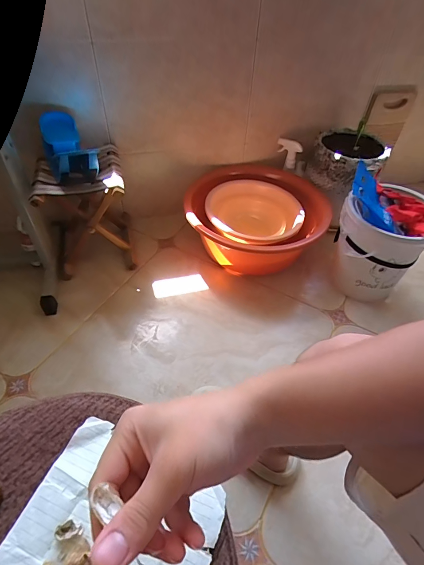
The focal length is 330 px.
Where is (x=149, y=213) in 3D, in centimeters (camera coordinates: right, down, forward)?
(-24.3, -26.9, 128.9)

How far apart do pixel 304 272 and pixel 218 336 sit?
386 millimetres

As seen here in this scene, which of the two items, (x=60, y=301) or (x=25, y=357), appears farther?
(x=60, y=301)

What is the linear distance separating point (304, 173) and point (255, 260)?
1.732 ft

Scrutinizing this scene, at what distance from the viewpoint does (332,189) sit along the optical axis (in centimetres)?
108.4

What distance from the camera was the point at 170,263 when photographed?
110.1 cm

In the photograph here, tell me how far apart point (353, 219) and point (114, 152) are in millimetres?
722

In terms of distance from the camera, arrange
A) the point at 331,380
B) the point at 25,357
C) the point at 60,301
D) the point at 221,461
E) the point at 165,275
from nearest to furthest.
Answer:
the point at 221,461, the point at 331,380, the point at 25,357, the point at 60,301, the point at 165,275

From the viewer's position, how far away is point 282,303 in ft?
3.260

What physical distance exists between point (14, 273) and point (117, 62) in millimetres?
673

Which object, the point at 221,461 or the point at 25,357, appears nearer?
the point at 221,461

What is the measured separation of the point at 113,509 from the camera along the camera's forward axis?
19.5cm

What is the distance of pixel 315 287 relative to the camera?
1076 mm

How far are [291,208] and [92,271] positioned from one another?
2.266 feet

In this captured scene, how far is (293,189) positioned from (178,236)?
429 mm

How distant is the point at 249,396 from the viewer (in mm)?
229

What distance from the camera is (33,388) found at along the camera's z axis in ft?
2.591

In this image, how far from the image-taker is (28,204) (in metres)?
0.832

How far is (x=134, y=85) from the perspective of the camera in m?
0.951

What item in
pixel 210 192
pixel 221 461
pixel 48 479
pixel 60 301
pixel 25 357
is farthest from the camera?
pixel 210 192

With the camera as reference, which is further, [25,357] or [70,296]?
[70,296]

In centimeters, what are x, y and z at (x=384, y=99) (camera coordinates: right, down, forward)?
(59.2, -62.7, 113.3)

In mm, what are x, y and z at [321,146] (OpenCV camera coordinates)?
(354, -441, 1070)
